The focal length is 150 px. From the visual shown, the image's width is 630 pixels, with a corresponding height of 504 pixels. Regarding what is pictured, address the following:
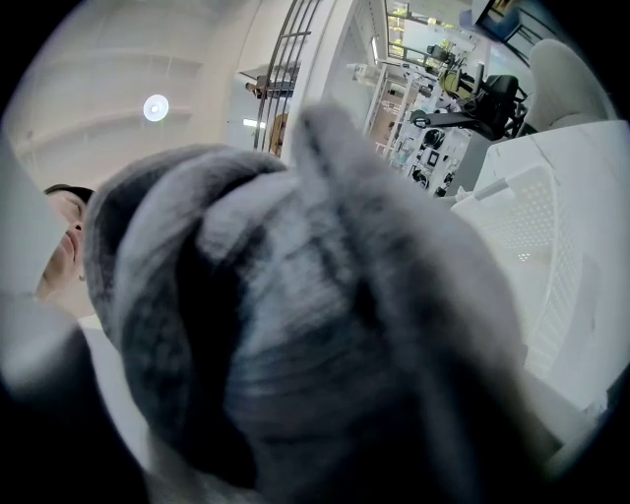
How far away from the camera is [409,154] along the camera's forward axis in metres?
1.901

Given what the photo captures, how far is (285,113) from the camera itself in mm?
2513

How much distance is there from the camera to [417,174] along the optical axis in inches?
84.32

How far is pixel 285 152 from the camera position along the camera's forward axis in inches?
99.04

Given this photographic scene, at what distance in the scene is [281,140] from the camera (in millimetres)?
2915
